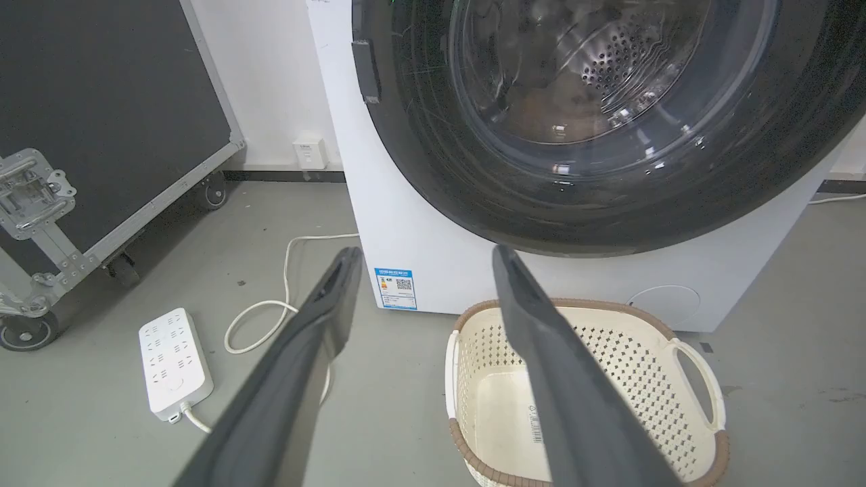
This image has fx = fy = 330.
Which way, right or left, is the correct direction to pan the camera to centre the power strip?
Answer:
Left.
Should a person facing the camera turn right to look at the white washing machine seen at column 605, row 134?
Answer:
No.
